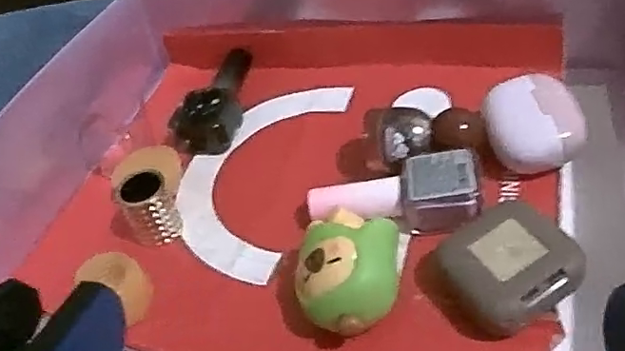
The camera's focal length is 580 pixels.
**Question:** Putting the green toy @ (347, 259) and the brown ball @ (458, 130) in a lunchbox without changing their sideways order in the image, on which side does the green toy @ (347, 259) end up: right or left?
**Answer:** left

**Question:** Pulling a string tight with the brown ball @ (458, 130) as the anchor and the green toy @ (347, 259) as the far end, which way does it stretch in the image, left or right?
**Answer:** left

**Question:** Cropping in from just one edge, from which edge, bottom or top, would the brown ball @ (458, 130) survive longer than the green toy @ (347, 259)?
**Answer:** bottom

